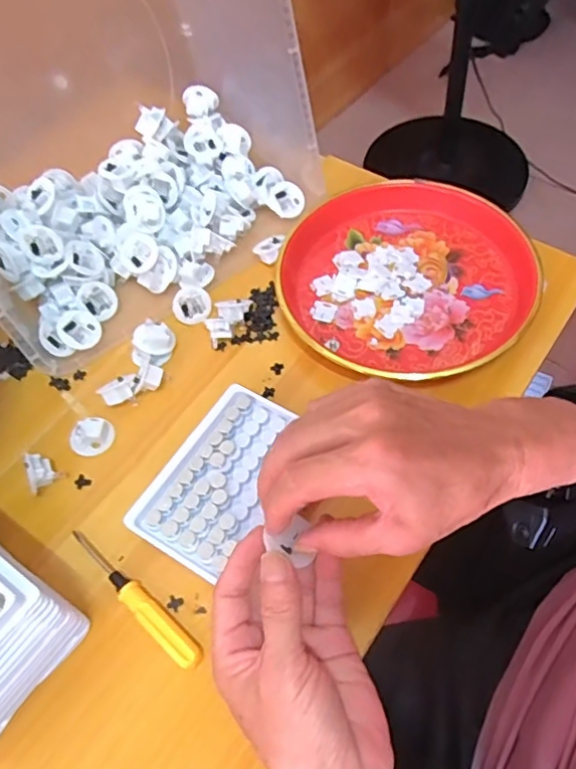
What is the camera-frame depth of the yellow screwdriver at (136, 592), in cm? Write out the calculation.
Opposite edges: (73, 531), (197, 664)
Real span across the view ≈ 12.2 cm
Apparent span = √((197 − 73)² + (664 − 531)²) = 182 px
Focal length ≈ 570 px
Depth = focal length × real span / apparent span = 570 × 12.2 / 182 = 38.2 cm
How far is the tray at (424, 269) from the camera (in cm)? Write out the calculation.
Opposite edges: (275, 280), (541, 280)
Real span across the view ≈ 23.8 cm
Apparent span = 541 − 275 = 266 px
Depth = focal length × real span / apparent span = 570 × 23.8 / 266 = 51.0 cm
